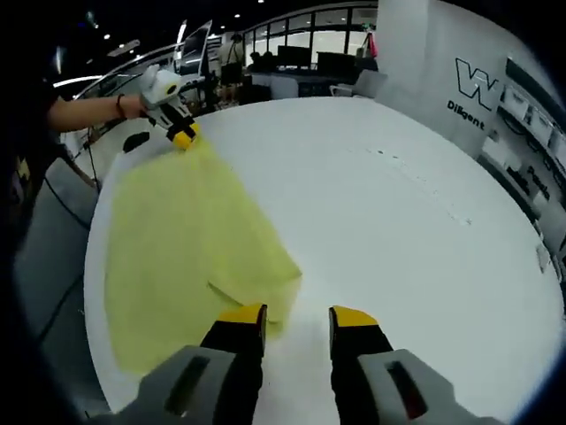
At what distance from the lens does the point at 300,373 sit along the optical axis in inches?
4.29

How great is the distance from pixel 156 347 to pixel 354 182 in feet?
1.03

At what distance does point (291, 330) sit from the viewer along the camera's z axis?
133 mm

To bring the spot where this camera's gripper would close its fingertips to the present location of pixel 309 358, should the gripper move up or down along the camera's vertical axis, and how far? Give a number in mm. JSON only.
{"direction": "down", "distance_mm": 51}

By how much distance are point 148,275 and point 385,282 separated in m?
0.25

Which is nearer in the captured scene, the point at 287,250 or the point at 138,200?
the point at 287,250

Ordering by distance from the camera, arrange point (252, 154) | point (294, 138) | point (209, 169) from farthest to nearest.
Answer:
point (294, 138)
point (252, 154)
point (209, 169)

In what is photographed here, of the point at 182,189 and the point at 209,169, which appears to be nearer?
the point at 182,189

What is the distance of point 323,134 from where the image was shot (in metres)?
0.38

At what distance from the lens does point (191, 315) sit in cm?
13.0

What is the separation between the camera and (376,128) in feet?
1.47

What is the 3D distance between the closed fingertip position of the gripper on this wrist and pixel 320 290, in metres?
0.03

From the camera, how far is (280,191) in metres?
0.24

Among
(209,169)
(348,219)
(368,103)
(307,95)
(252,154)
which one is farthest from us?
(307,95)

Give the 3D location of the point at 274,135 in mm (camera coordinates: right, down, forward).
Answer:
(-40, -178, 359)

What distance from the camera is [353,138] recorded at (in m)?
0.38

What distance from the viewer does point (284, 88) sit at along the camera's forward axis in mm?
1808

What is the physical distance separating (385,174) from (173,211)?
330 millimetres

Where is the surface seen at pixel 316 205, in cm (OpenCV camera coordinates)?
(2.7, -1.9, 22.6)

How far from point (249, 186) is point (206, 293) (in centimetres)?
15.1

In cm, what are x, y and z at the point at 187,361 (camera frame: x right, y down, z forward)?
(-4.1, 5.3, 4.7)

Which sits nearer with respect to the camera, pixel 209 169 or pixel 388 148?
pixel 209 169

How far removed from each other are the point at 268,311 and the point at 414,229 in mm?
201

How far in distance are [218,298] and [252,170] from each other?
7.55 inches

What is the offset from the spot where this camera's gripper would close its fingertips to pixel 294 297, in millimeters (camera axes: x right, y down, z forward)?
(-11, 10, 24)

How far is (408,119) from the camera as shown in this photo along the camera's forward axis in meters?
0.62

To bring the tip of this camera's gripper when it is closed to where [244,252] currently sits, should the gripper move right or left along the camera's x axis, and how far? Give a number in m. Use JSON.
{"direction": "left", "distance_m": 0.060}
